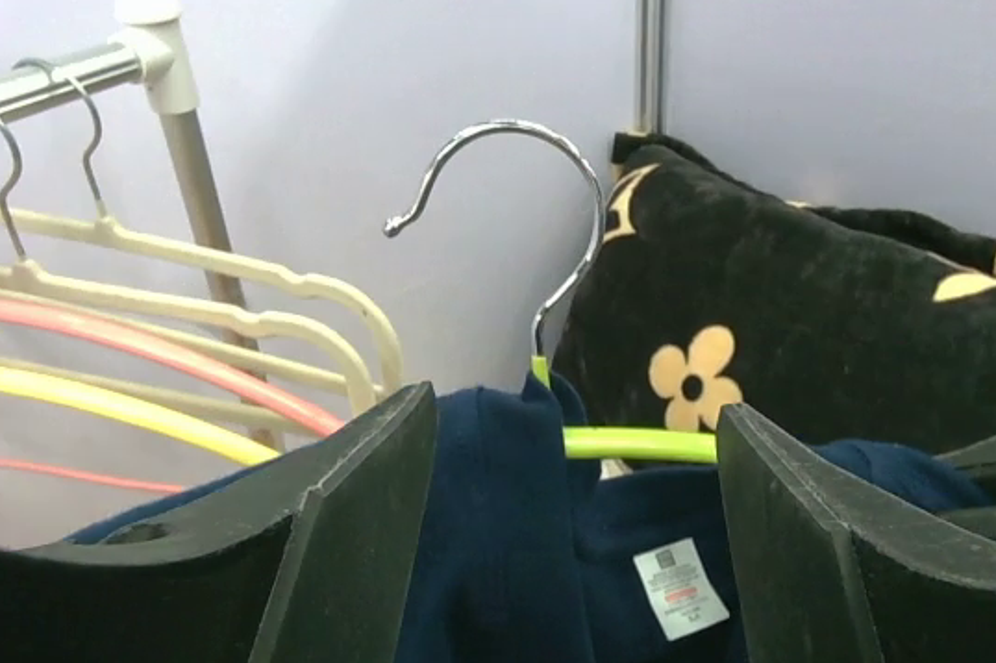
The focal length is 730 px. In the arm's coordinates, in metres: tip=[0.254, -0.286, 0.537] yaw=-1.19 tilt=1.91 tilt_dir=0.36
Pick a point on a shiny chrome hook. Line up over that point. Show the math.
Shiny chrome hook: pixel (24, 63)
Going straight down, the gripper lands at: (586, 660)
Gap right in the picture ≈ -0.259 m
Gap up in the picture ≈ 0.222 m
Picture right, in the arm's axes = (cos(yaw), sin(yaw)) = (cos(-1.19), sin(-1.19)) = (0.372, -0.928)
Picture up, in the arm's axes = (-sin(yaw), cos(yaw)) = (0.928, 0.372)
Move = gap right · picture right + gap up · picture up = -0.259 · (0.372, -0.928) + 0.222 · (0.928, 0.372) = (0.110, 0.323) m
Goal = tip + move = (0.254, -0.286) + (0.110, 0.323) = (0.364, 0.037) m
Distance to move = √(0.110² + 0.323²) = 0.341 m
Lined up before the move (within 0.02 m)? 0.341 ≥ 0.02, so no
